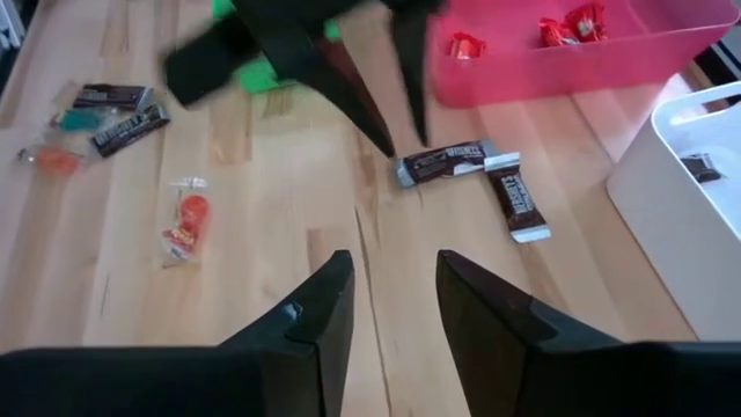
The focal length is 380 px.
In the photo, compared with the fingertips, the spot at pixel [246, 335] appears lower.
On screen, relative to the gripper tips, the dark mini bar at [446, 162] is higher.
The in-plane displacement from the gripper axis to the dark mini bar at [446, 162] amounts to 55 millimetres to the right and 23 millimetres down.
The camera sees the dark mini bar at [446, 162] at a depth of 323 millimetres.
